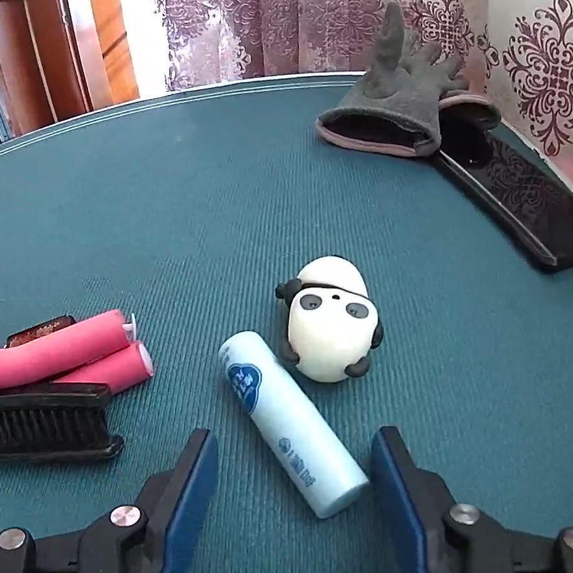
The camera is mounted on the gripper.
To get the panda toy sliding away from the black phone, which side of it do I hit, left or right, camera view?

right

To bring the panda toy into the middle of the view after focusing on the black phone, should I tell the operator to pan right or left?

left

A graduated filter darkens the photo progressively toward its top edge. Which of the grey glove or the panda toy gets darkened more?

the grey glove

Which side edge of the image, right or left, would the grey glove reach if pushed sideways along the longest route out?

left

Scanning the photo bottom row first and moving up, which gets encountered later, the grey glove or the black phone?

the grey glove

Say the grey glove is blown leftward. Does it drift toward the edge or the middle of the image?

the middle

